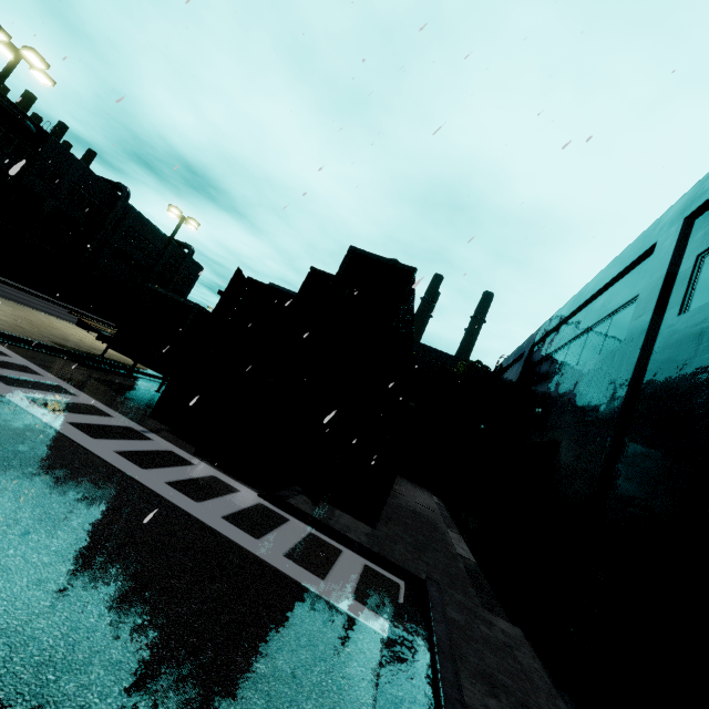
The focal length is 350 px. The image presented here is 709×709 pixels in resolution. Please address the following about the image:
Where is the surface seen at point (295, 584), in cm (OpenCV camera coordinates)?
(-95, 367, 566)

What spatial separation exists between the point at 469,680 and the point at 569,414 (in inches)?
312

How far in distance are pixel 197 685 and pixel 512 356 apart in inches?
909

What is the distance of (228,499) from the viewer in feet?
25.6

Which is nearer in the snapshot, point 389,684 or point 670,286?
point 389,684

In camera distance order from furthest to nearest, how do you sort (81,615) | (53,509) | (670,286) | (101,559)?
1. (670,286)
2. (53,509)
3. (101,559)
4. (81,615)

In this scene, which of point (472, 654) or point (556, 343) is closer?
point (472, 654)

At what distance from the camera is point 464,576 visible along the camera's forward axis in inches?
376

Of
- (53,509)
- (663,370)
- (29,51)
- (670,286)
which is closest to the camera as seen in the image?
(53,509)

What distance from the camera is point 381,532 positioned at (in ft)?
32.7

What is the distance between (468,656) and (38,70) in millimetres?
23949

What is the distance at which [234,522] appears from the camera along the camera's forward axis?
681 cm

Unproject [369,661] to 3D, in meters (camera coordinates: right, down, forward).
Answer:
(0.20, 4.03, 4.65)

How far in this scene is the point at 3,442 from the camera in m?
5.71

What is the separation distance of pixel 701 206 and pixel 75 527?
12.9 metres

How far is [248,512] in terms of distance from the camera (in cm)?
761

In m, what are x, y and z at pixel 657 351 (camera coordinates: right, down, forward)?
(6.36, -0.06, 7.44)

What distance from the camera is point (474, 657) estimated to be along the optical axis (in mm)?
5480

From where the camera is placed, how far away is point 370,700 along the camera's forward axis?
13.1ft

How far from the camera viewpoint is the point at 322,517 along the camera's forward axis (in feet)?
28.7

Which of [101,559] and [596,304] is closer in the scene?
[101,559]

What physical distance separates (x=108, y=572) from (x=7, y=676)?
4.87 ft

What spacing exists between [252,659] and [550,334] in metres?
16.9
